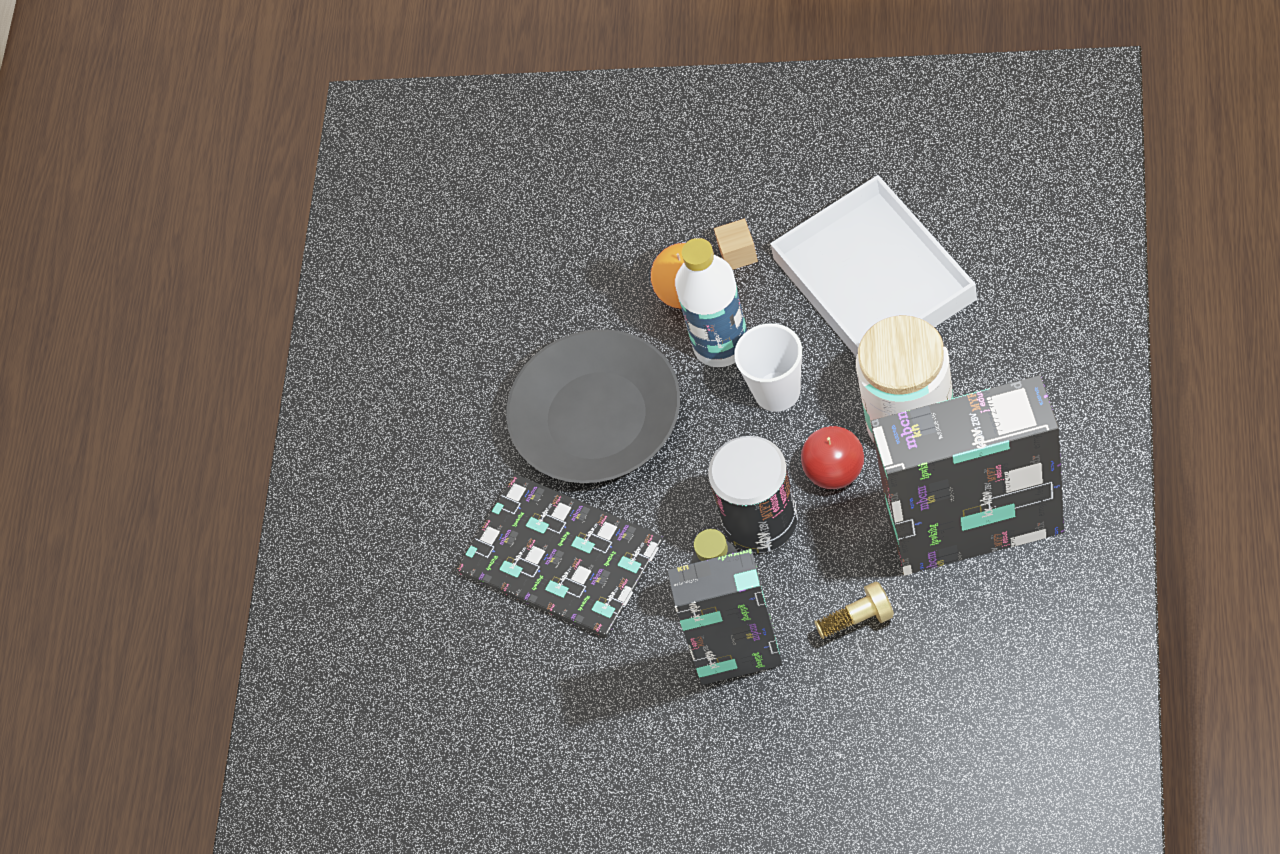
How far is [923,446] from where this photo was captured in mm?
2401

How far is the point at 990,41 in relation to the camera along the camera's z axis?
11.830 feet

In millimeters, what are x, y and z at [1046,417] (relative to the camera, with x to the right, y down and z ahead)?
(364, -9, 2395)

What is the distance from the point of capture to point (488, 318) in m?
2.79

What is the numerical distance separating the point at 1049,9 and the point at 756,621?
1448 millimetres

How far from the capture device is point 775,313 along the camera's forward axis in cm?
274.0

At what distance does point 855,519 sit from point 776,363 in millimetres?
188

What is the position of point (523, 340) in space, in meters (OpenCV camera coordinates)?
(-0.121, -0.090, 2.774)

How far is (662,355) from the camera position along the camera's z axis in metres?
2.71

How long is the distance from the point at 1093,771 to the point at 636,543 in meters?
0.50

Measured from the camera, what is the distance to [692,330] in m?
2.67

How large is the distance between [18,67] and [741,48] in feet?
3.46

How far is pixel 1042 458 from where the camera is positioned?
2.43m

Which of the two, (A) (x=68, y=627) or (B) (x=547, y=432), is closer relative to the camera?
(B) (x=547, y=432)

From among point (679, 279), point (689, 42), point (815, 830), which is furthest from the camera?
point (689, 42)

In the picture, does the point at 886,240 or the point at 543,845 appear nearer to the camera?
the point at 543,845

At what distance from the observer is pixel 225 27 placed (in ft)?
12.58

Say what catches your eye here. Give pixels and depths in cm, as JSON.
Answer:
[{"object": "bolt", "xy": [857, 611], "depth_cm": 253.1}, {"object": "jar", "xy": [901, 367], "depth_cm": 252.3}]
